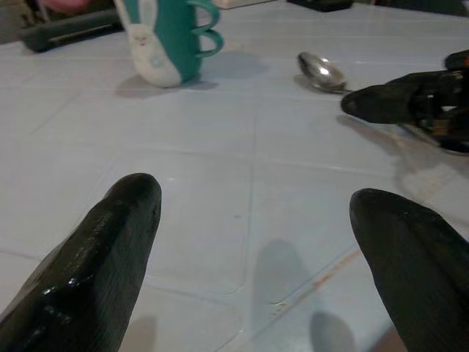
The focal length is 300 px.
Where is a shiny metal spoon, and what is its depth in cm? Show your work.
Position in the image: (325, 76)
Edges: (313, 86), (332, 64)
Size in pixels = √((332 − 313)² + (86 − 64)²) = 29 px
Actual size ≈ 2.9 cm
Distance = focal length × actual size / size in pixels = 300 × 2.9 / 29 = 30.0 cm
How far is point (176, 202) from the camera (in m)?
0.195
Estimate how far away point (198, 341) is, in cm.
12.8
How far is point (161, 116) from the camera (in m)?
0.288
